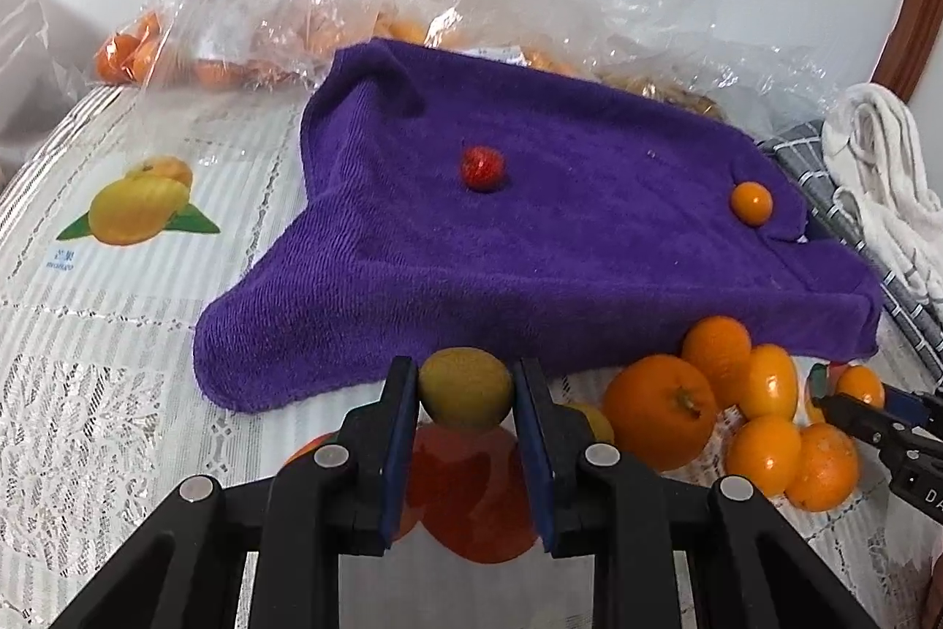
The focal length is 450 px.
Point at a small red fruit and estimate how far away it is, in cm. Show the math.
Pixel: (481, 167)
Endpoints: (460, 169), (506, 169)
Size in the image = 506 − 460 = 46 px
True size ≈ 2.3 cm
Distance from the camera = focal length × true size / size in the image = 450 × 2.3 / 46 = 22.5 cm
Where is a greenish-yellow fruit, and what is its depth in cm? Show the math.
Pixel: (465, 387)
Endpoints: (466, 347), (466, 428)
Size in the image = 428 − 347 = 81 px
True size ≈ 2.1 cm
Distance from the camera = focal length × true size / size in the image = 450 × 2.1 / 81 = 11.7 cm
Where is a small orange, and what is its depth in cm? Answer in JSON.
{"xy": [751, 204], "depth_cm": 27.3}
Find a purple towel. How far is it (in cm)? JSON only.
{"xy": [582, 246], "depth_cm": 21.7}
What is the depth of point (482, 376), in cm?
11.0
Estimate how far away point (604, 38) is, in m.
0.34
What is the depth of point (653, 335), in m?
0.16
